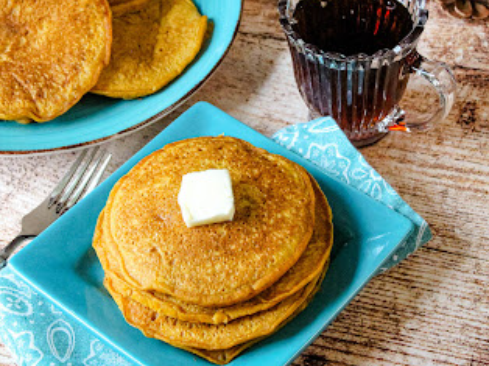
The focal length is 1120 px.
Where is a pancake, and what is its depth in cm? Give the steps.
Position in the image: (246, 307)
Edge pixels: (119, 292), (327, 260)
Span in pixels = √((327 - 119)² + (292 - 260)²) = 210 px
True span ≈ 10.7 cm
Distance from the camera = focal length · true span / span in pixels = 1120 · 10.7 / 210 = 57.1 cm
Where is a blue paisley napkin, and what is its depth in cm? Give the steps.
Position in the image: (100, 362)
Edge pixels: (16, 355), (371, 168)
Span in pixels = √((371 - 16)² + (355 - 168)²) = 401 px
True span ≈ 21.4 cm
Distance from the camera = focal length · true span / span in pixels = 1120 · 21.4 / 401 = 59.8 cm
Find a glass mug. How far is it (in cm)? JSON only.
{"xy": [360, 49], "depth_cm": 68.5}
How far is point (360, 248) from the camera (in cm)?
59.3
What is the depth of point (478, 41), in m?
0.76
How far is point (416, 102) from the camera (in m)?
0.71
